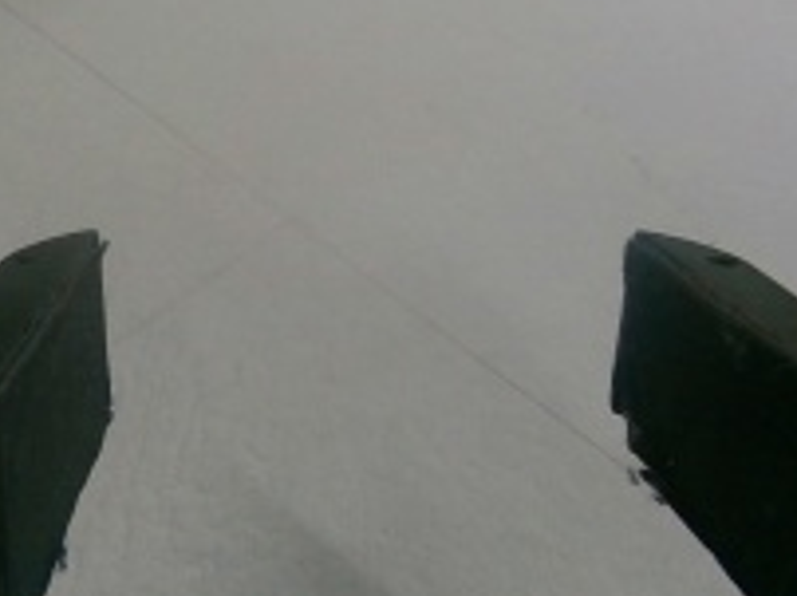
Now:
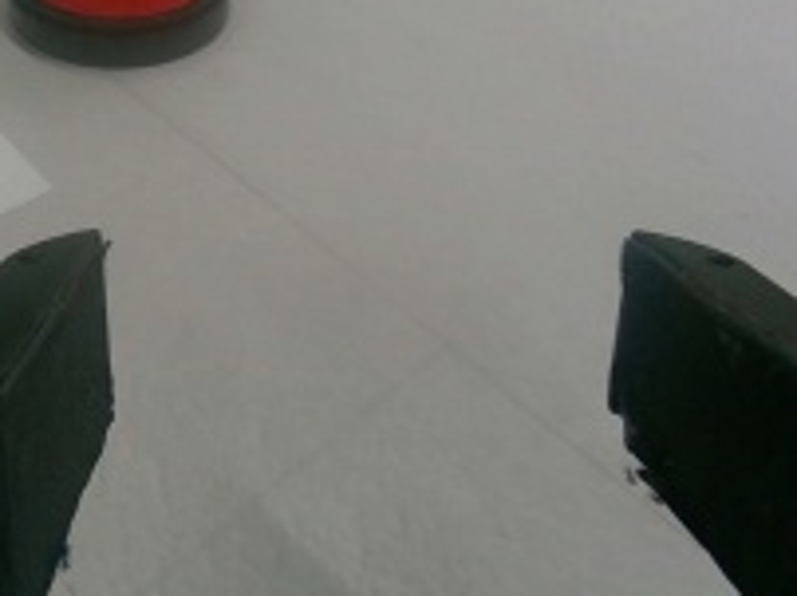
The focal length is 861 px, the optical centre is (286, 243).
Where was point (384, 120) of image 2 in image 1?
[249, 27]
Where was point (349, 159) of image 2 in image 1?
[211, 61]
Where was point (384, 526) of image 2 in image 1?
[218, 377]
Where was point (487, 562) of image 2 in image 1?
[314, 405]
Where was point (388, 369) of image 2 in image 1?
[234, 242]
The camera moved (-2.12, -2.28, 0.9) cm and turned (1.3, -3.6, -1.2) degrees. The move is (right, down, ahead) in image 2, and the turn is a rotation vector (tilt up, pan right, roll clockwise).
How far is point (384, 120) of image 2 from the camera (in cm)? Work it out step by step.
Match in image 1: (249, 27)
Lens distortion: small
Corrected for the turn = (249, 27) rotated by (-1.3, 3.6, 1.2) degrees = (307, 48)
Disparity in x = 307 - 384 = -77 px
Pixels from centre = 307 - 286 = 21 px
Depth = (focal length * move right - pixels from centre * move ahead) / disparity = (861 * (-2.12) - 21 * 0.9) / (-77) = (-1825.32 - 18.9) / (-77) = -1844.22 / (-77) = 24.0 cm
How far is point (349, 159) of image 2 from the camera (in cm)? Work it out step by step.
Match in image 1: (211, 61)
Lens distortion: small
Corrected for the turn = (211, 61) rotated by (-1.3, 3.6, 1.2) degrees = (269, 81)
Disparity in x = 269 - 349 = -80 px
Pixels from centre = 269 - 286 = -17 px
Depth = (focal length * move right - pixels from centre * move ahead) / disparity = (861 * (-2.12) - (-17) * 0.9) / (-80) = (-1825.32 - (-15.3)) / (-80) = -1810.02 / (-80) = 22.6 cm
